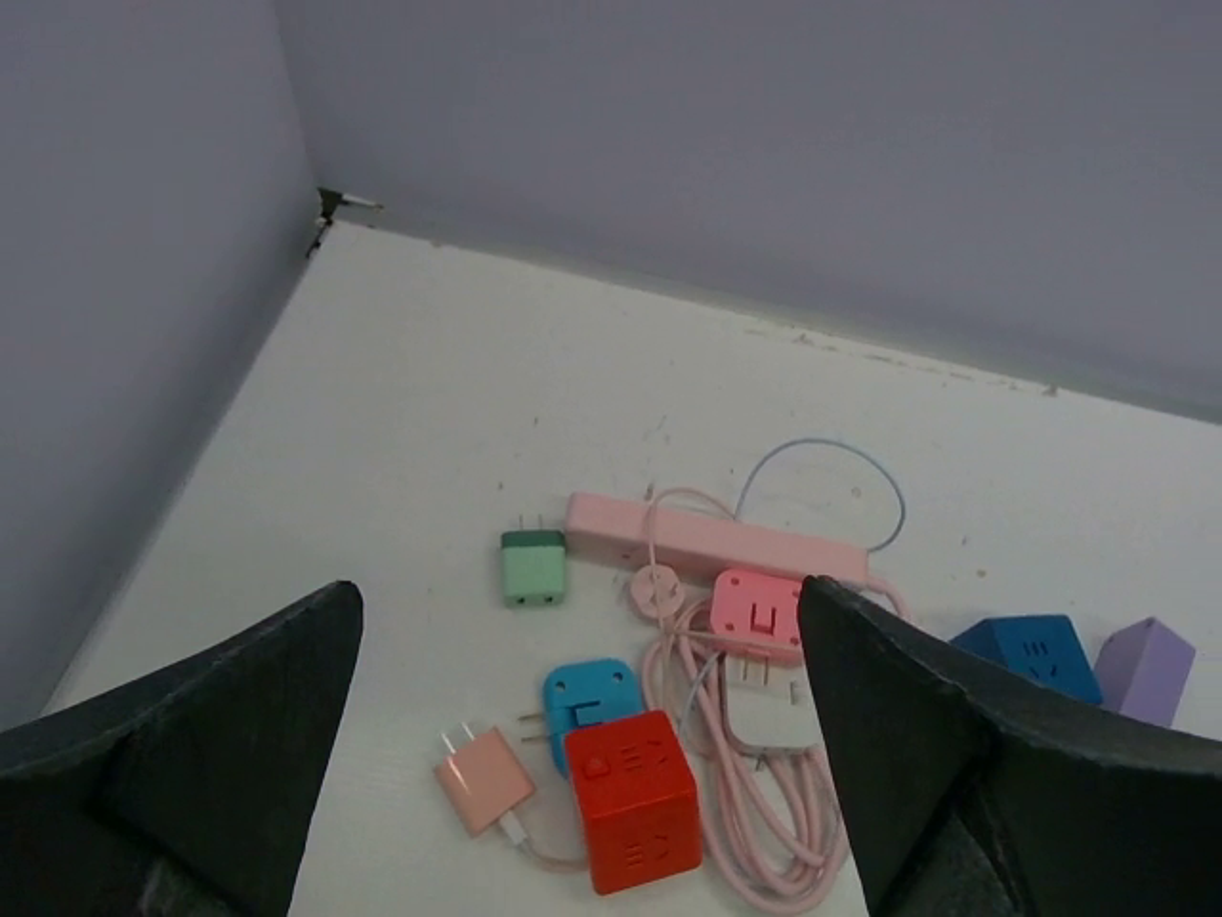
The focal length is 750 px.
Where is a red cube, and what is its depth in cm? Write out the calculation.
Location: (634, 784)
Endpoints: (581, 812), (696, 788)
Apparent size = sqrt((696 - 581)^2 + (812 - 788)^2) = 117 px
True size: about 5.7 cm
Distance = focal length * true size / apparent size = 750 * 5.7 / 117 = 36.5 cm
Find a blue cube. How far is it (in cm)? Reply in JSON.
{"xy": [1037, 648], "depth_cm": 46.0}
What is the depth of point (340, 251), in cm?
63.0
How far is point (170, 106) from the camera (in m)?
0.456
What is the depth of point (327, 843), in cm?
40.0
